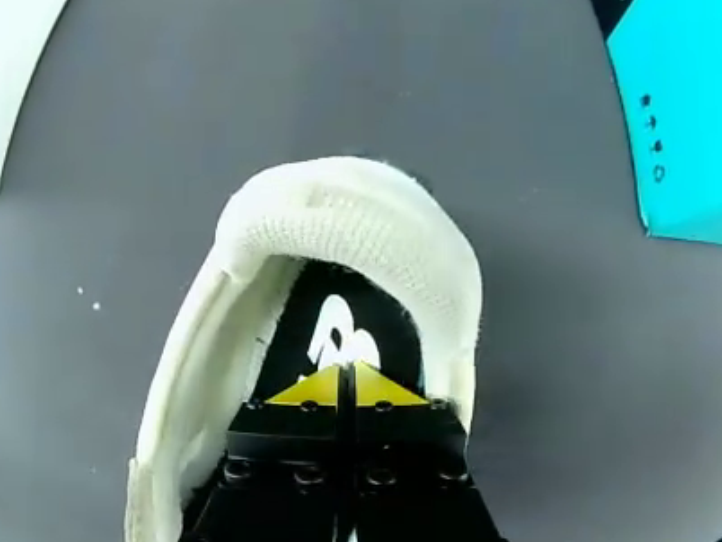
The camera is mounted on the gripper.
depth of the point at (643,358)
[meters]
roughly 0.165 meters
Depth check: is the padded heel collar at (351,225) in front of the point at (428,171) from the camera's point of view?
yes
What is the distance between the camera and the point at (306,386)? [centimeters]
roughly 9.7 centimeters
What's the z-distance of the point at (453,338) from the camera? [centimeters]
roughly 10.7 centimeters
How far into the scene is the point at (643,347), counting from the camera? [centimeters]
roughly 16.5 centimeters
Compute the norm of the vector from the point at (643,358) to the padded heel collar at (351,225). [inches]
roughly 7.3 inches
